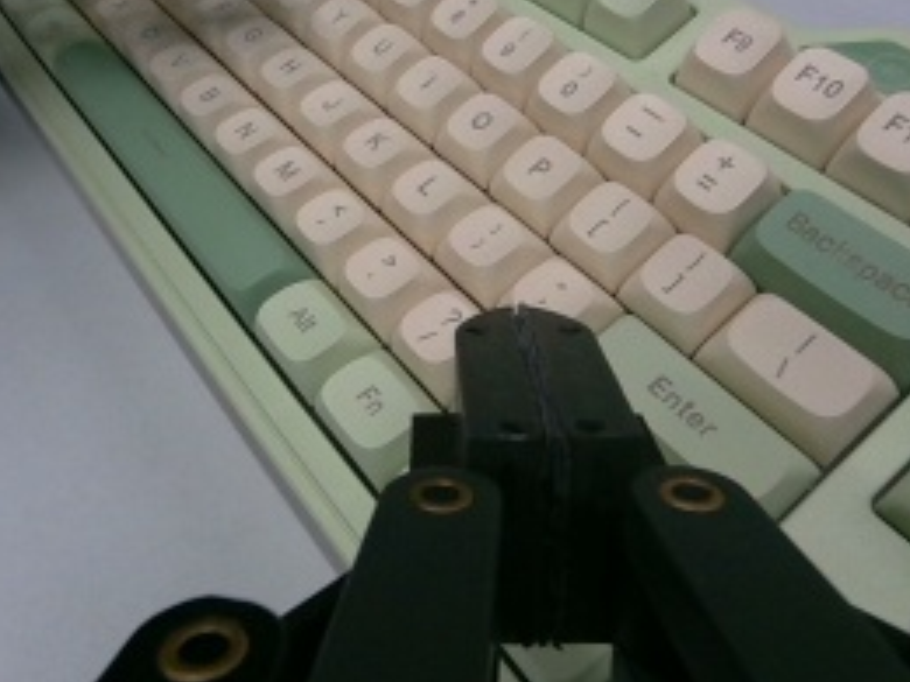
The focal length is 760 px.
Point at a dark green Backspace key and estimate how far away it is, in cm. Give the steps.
Position in the image: (859, 260)
Endpoints: (825, 323), (888, 239)
Span in the image = √((888 − 825)² + (323 − 239)²) = 105 px
Real span ≈ 1.8 cm
Distance from the camera = focal length × real span / span in the image = 760 × 1.8 / 105 = 13.0 cm
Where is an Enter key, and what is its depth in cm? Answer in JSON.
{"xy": [680, 407], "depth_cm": 12.3}
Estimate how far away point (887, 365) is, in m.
0.121
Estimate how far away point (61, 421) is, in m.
0.180
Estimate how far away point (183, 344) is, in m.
0.185
